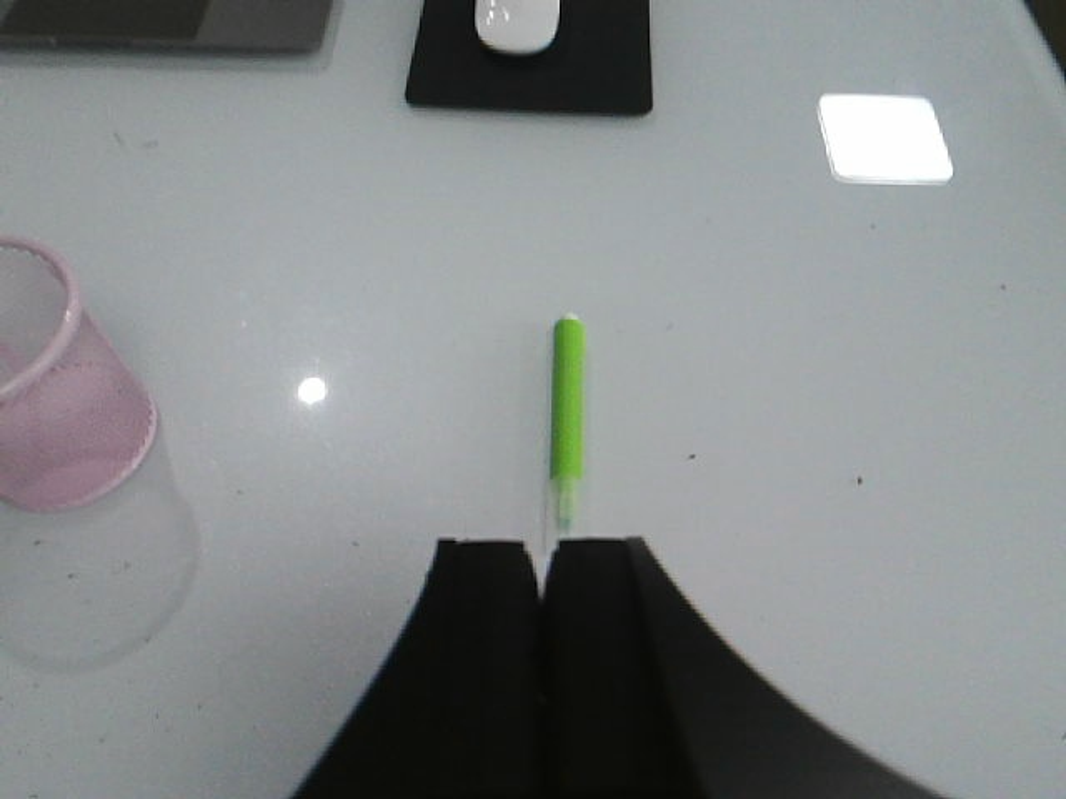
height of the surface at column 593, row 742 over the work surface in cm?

27.8 cm.

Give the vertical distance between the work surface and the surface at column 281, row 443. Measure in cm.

0.0 cm.

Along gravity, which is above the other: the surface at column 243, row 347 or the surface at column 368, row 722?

The surface at column 368, row 722.

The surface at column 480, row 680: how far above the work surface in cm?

27.6 cm.

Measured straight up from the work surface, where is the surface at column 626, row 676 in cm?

27.2 cm.

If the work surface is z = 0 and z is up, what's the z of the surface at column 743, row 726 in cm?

28.2 cm.

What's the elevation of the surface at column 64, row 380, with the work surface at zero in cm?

8.1 cm.

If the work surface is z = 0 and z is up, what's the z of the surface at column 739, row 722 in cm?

28.2 cm.

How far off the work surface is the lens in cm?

36.5 cm.

